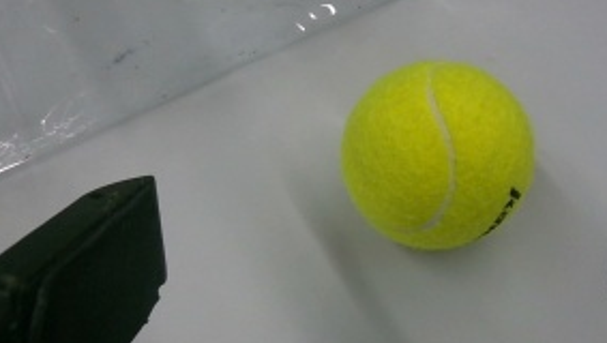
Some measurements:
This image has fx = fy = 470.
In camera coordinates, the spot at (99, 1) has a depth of 25.2 centimeters.
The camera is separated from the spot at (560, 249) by 17.7 centimeters.
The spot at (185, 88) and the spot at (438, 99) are 13.1 centimeters apart.
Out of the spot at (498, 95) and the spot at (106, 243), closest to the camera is the spot at (106, 243).
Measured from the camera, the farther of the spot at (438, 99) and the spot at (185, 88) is the spot at (185, 88).
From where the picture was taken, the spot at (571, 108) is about 20.3 centimeters away.
